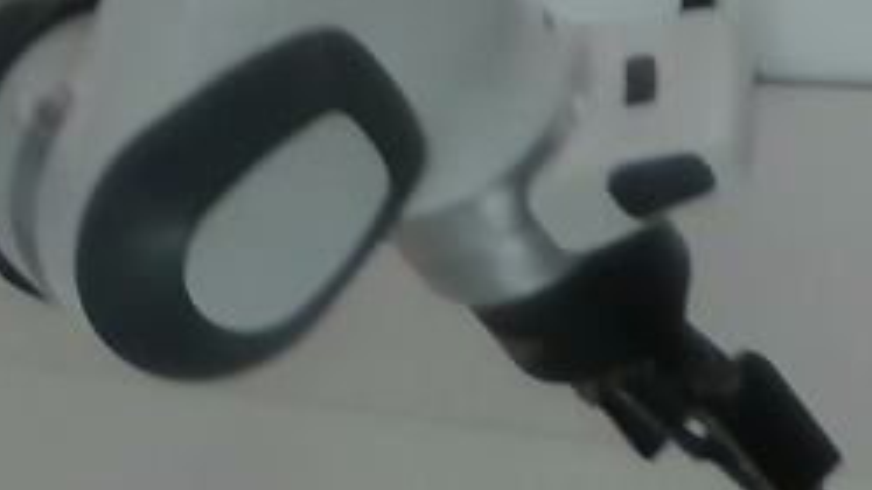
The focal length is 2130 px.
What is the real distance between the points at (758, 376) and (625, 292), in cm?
5.4
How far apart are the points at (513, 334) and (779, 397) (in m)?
0.093
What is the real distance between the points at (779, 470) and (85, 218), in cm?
26.8
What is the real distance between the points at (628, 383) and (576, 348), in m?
0.043
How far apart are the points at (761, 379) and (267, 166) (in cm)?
20.8
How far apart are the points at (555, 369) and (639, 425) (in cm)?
12.9
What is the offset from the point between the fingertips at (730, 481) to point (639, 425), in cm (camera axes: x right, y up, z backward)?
-3.3, 2.3, -2.2
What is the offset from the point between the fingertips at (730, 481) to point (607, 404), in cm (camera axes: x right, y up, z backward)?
-4.7, 3.1, -0.8
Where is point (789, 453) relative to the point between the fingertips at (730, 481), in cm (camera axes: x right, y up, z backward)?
0.9, 0.8, 8.0
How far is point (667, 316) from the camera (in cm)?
72.8
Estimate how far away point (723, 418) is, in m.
0.717
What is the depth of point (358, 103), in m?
0.609
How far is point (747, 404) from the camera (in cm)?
72.1
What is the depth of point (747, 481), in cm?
76.1
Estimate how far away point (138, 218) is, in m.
0.594
